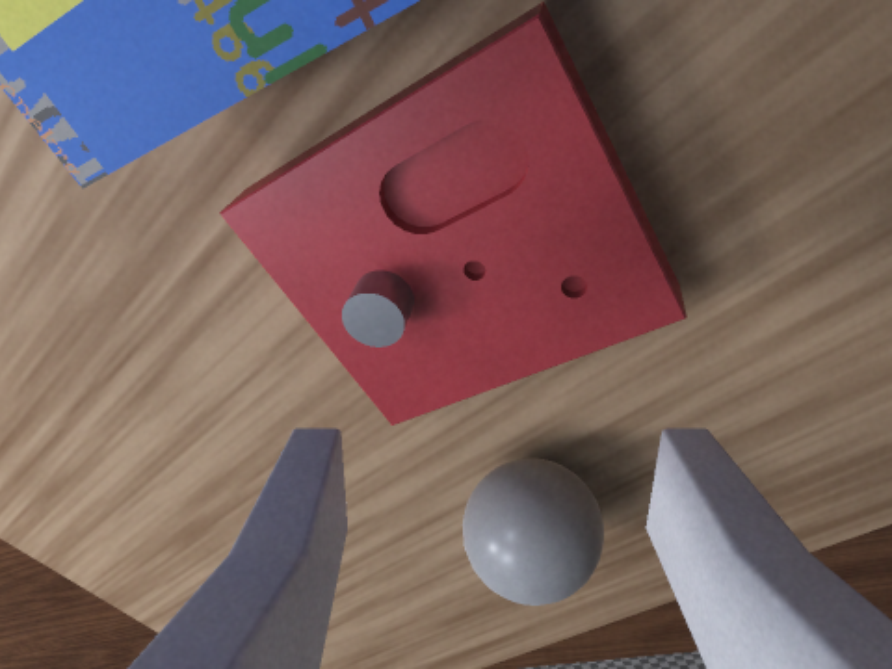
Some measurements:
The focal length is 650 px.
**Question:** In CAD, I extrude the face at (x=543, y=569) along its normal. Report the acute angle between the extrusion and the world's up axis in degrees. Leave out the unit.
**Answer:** 24

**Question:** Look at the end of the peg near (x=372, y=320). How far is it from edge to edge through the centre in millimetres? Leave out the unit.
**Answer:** 16

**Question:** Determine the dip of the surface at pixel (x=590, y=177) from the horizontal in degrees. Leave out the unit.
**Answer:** 0

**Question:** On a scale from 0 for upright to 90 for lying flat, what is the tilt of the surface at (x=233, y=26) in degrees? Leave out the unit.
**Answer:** 90

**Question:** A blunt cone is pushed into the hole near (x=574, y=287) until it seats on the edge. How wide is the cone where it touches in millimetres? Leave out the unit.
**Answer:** 6

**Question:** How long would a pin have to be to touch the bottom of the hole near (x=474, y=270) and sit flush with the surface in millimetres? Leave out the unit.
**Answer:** 3

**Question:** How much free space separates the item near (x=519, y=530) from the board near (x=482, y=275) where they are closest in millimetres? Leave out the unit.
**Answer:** 28

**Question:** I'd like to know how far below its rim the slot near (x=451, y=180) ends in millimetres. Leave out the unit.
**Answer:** 4

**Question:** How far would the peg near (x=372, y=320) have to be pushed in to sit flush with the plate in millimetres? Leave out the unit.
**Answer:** 11

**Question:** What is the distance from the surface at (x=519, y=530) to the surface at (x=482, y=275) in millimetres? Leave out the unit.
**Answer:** 72

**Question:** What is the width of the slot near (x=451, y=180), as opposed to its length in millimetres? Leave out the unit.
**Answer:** 18

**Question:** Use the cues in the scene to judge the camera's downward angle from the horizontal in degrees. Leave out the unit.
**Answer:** 54

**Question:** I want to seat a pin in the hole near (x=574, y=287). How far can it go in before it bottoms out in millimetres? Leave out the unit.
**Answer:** 3

